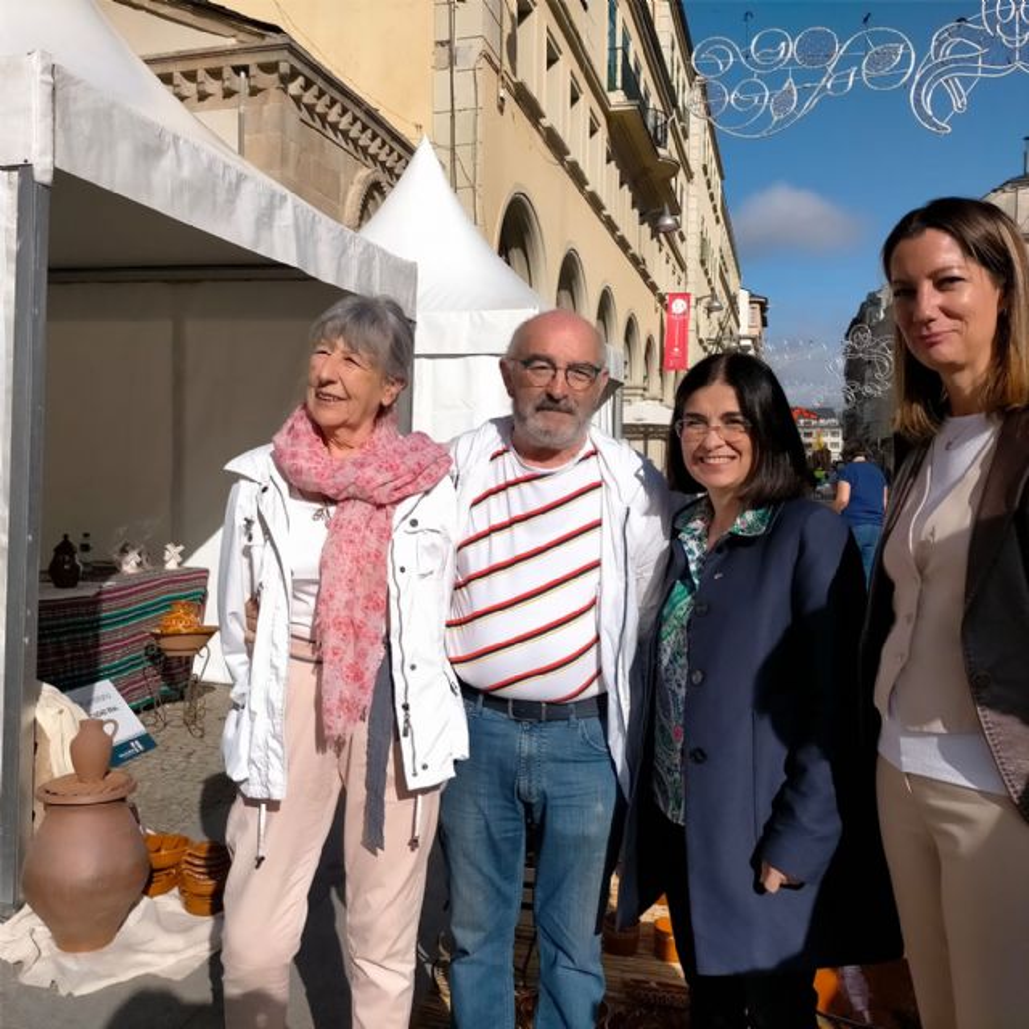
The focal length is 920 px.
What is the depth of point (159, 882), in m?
3.264
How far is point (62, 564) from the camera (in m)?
5.293
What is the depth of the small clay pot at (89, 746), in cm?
302.0
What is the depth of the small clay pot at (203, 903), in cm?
316.6
